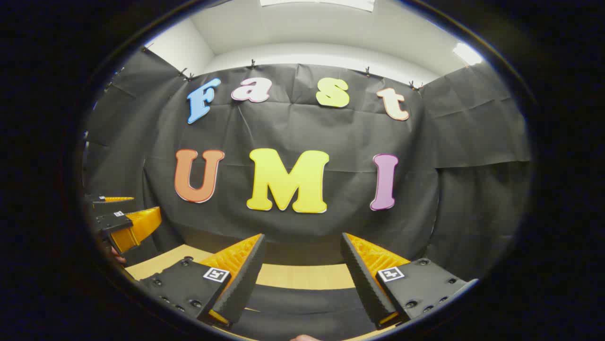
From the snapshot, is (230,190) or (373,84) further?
(373,84)

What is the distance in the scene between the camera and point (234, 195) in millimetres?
642

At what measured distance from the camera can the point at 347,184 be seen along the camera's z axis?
2.242ft

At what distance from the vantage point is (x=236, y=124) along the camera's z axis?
0.662 m

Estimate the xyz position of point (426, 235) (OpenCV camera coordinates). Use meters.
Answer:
(0.791, 0.442, 0.669)

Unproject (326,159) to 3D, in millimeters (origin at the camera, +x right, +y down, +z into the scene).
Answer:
(105, -75, 691)

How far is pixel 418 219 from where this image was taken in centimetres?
69.0

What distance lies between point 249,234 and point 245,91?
823 mm

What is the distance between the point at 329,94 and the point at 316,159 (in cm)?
43.1

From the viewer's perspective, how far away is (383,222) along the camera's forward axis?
2.238ft

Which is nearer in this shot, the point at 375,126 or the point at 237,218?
the point at 237,218

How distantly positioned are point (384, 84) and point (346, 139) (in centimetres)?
65.3

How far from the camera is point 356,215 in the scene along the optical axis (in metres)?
0.668

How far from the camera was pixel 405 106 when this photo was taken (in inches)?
30.47

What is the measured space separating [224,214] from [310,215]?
40.0cm

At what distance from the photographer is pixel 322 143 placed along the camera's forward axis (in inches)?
27.49

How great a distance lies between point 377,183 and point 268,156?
542 mm

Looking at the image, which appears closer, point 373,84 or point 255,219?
point 255,219

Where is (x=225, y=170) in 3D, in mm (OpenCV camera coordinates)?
(-357, -19, 636)

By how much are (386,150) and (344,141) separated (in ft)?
0.804

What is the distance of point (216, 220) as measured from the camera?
60.5 centimetres
